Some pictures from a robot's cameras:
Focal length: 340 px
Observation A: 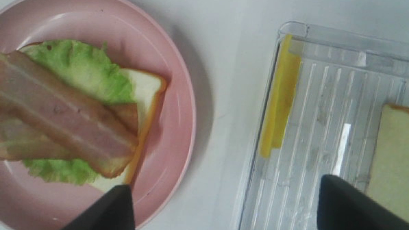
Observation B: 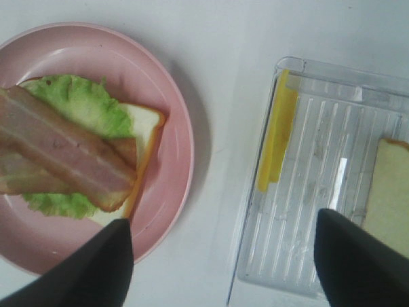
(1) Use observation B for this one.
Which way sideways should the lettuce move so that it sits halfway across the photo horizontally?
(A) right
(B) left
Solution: A
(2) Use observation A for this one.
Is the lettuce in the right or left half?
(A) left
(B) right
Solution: A
